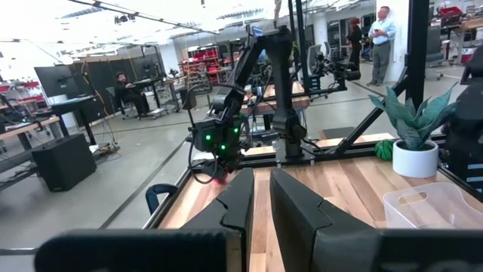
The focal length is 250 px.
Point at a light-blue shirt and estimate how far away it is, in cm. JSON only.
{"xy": [383, 25], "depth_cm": 404.9}
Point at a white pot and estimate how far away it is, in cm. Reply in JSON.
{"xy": [415, 163], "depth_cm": 59.6}
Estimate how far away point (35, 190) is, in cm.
304.8
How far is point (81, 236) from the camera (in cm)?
3.5
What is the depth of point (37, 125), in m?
2.88
